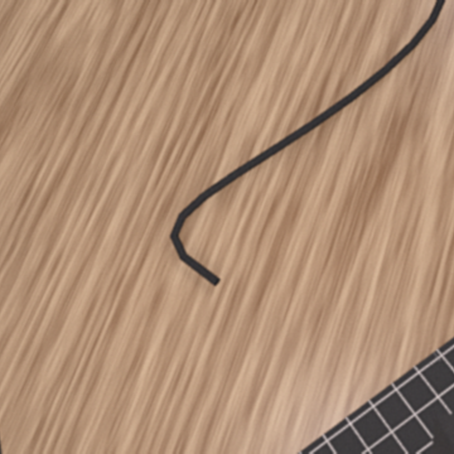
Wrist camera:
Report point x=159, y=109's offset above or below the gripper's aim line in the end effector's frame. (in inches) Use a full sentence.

From the hand camera's perspective, point x=159, y=109 is offset from the gripper centerline by 2.3 inches up.

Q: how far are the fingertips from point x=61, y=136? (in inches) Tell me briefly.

Distance from the fingertips to point x=61, y=136: 8.3 inches.

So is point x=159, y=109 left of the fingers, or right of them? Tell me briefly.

Point x=159, y=109 is positioned to the gripper's left.

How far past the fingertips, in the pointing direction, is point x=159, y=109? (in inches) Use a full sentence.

The remaining forward travel before the fingers are even with point x=159, y=109 is 7.1 inches.

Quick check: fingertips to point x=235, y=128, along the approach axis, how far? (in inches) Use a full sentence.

The approach depth from the fingertips to point x=235, y=128 is about 6.5 inches.

